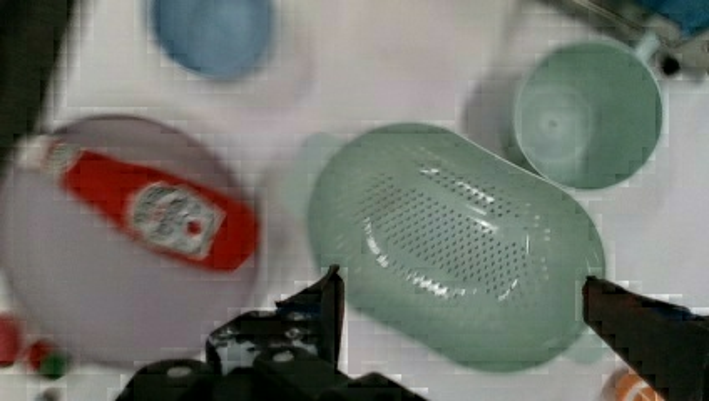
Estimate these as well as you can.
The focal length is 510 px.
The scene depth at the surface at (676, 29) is 45.8cm.
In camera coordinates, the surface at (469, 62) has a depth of 47.2cm.
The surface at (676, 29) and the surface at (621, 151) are 12.5cm apart.
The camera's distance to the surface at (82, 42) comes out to 47.9cm.
